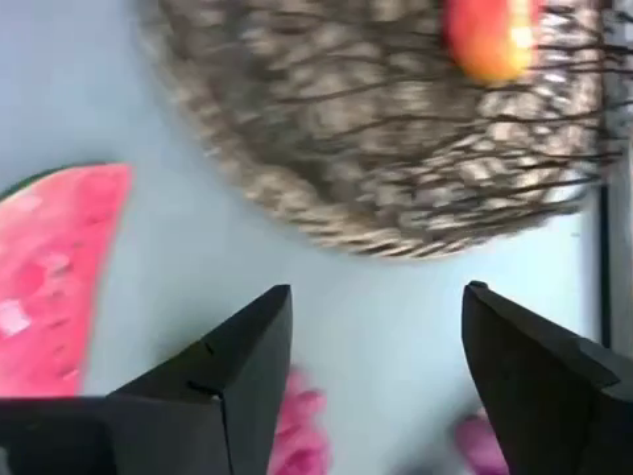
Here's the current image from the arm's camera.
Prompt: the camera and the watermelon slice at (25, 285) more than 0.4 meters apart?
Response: no

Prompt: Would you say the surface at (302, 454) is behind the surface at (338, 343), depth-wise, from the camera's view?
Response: no

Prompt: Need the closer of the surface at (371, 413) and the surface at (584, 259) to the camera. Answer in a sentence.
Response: The surface at (371, 413) is closest.

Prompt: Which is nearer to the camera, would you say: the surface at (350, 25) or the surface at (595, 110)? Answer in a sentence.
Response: The surface at (350, 25) is nearer.

